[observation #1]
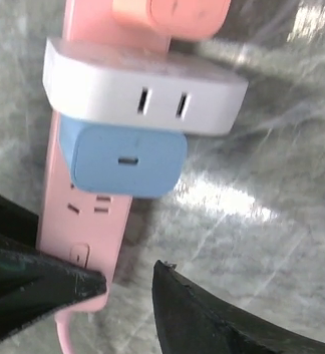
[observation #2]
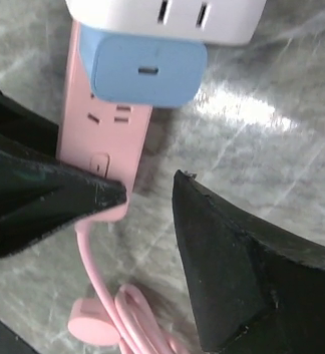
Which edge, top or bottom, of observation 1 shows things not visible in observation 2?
Top
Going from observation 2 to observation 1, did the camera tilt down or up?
Up
